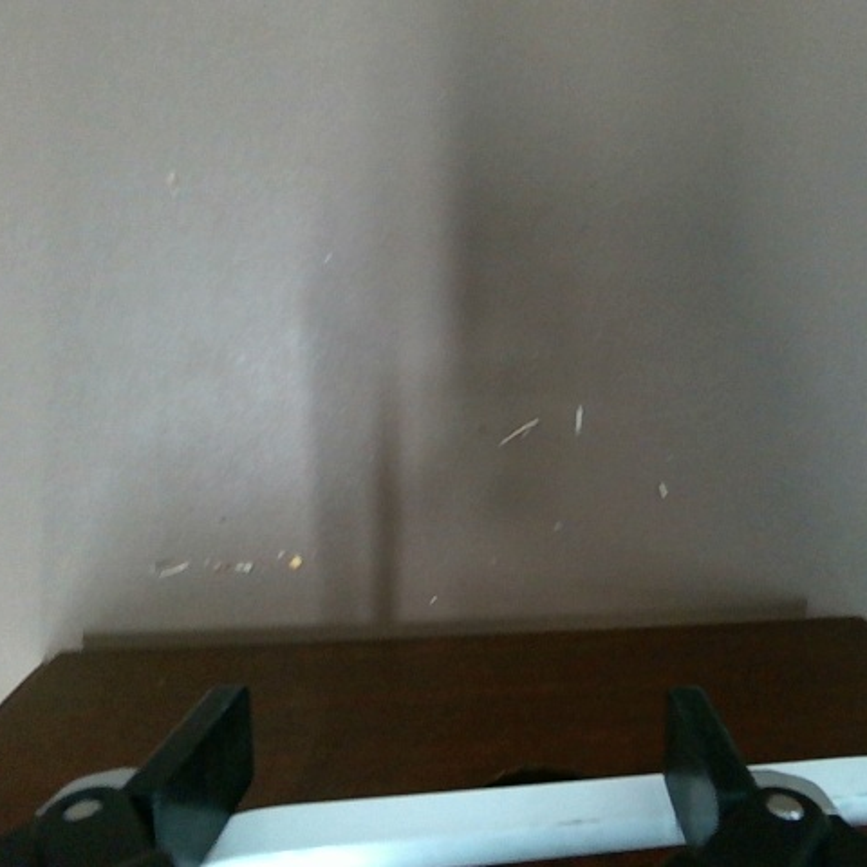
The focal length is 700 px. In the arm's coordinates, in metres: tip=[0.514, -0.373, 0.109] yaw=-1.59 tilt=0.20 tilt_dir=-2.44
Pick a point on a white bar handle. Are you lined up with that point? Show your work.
White bar handle: pixel (513, 822)
Where the gripper would land: (456, 706)
Error right in the image ≈ 0.008 m
Error up in the image ≈ -0.004 m
Image right, in the arm's axes = (cos(yaw), sin(yaw)) = (cos(-1.59), sin(-1.59)) = (-0.019, -1.000)
Image up, in the arm's axes = (-sin(yaw), cos(yaw)) = (1.000, -0.019)
Move = error right * image right + error up * image up = 0.008 * (-0.019, -1.000) + (-0.004) * (1.000, -0.019) = (-0.004, -0.008) m
Target = tip + move = (0.514, -0.373) + (-0.004, -0.008) = (0.510, -0.381) m
Length of the move = sqrt((-0.004)^2 + (-0.008)^2) = 0.009 m
Lined up (within 0.02 m)? 0.009 < 0.02, so yes
